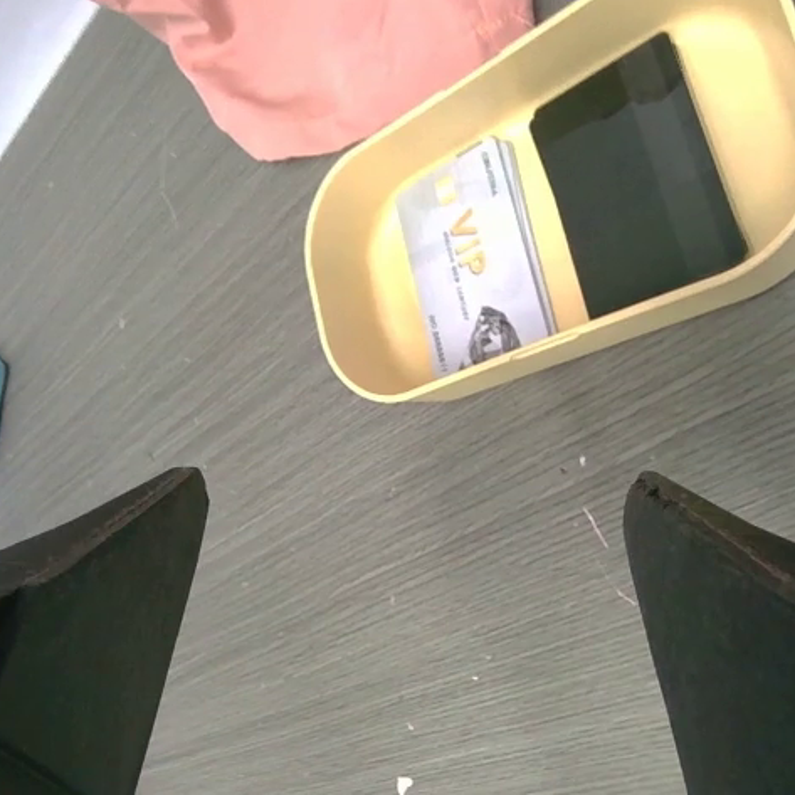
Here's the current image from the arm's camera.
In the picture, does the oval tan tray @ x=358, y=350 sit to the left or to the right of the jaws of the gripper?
left
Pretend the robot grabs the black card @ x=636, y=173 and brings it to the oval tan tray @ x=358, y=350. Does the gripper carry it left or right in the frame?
left
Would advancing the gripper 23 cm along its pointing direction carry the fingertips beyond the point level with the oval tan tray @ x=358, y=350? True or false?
True.
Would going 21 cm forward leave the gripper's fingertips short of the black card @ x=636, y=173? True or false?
False.
